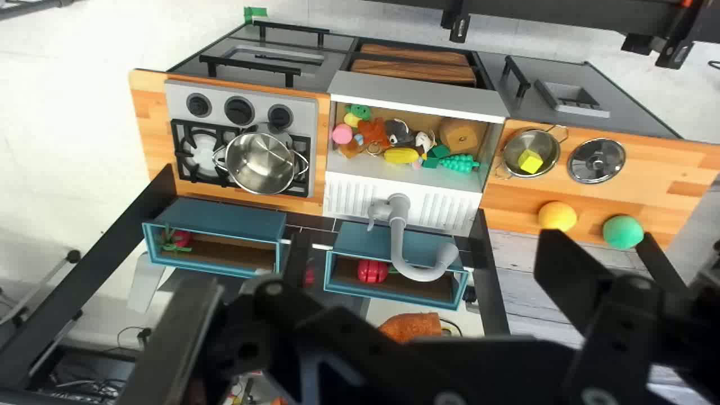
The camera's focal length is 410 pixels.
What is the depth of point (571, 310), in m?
0.13
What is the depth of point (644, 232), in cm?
85.1
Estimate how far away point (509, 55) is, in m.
1.16
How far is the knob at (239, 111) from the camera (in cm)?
82.0
